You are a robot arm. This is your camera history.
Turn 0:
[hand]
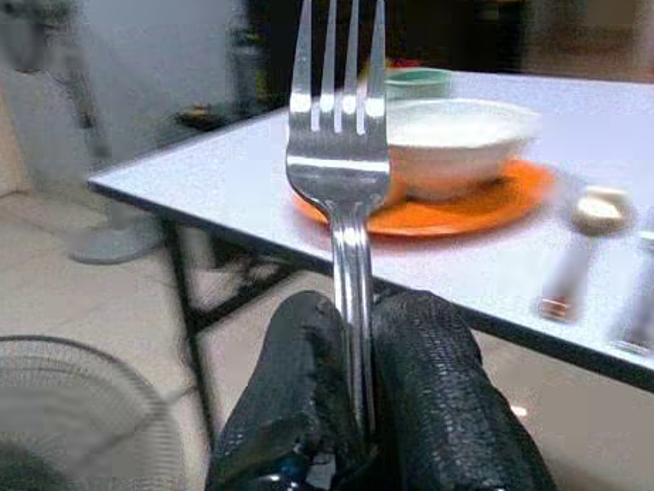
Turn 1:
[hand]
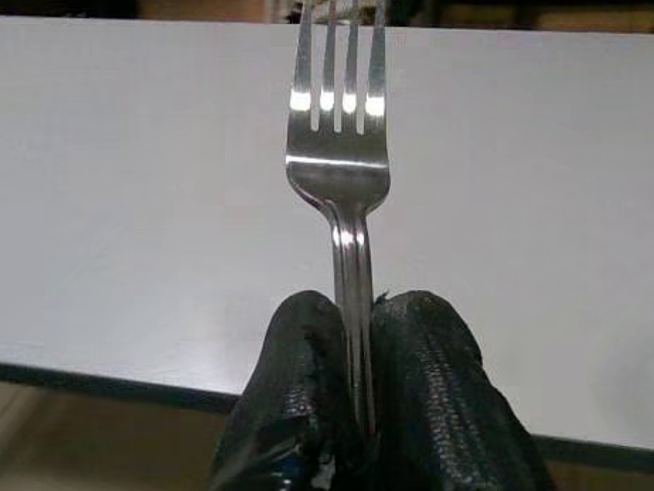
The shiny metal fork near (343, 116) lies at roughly 127 millimeters from the camera.
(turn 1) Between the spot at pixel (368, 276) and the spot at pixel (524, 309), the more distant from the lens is the spot at pixel (524, 309).
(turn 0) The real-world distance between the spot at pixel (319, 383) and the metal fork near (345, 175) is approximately 66 millimeters.
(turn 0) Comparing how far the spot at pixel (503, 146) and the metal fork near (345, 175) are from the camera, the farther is the spot at pixel (503, 146).
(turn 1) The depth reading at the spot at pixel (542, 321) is 274 millimeters.
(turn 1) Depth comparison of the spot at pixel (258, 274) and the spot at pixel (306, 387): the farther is the spot at pixel (258, 274).
